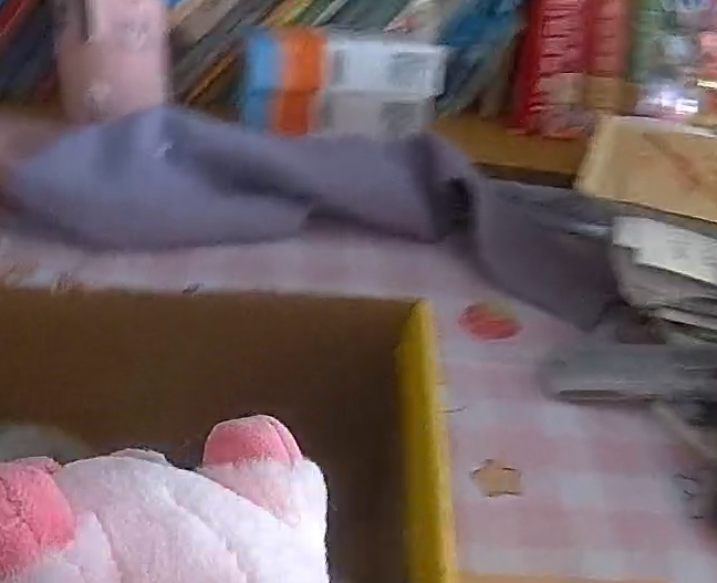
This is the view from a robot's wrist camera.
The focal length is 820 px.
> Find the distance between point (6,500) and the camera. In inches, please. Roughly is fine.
4in
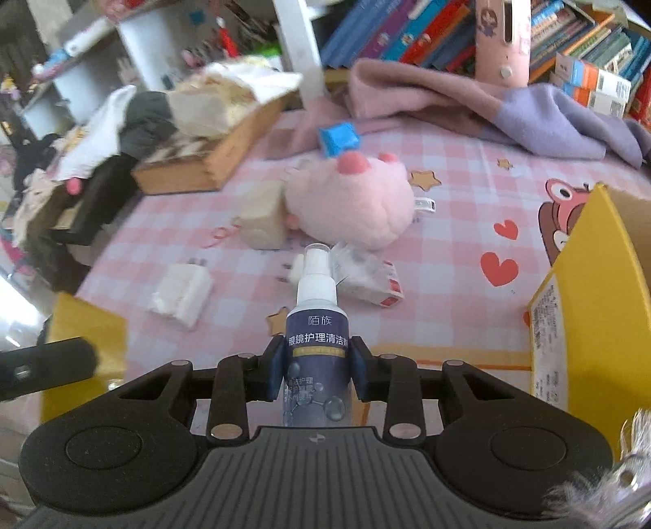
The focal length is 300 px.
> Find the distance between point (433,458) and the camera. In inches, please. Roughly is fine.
2in
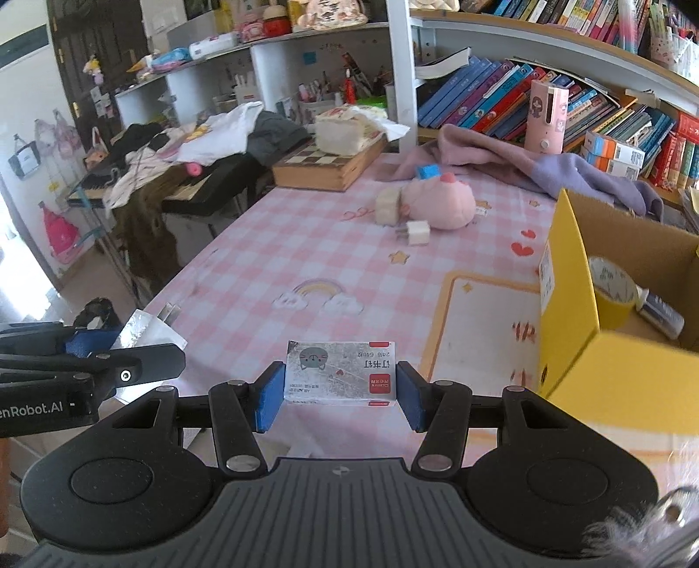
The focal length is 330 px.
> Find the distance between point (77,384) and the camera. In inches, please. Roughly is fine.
3in
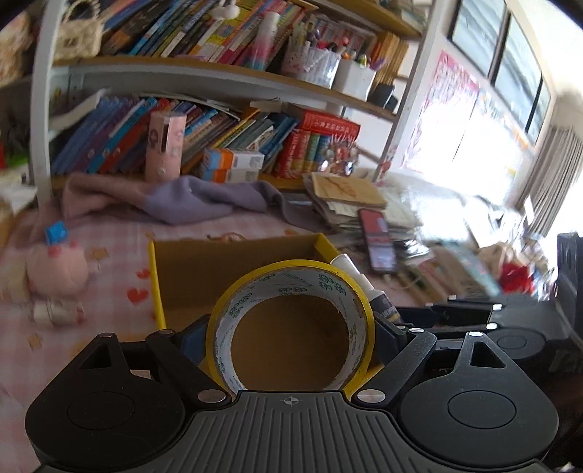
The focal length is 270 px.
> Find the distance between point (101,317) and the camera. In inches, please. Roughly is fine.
12in
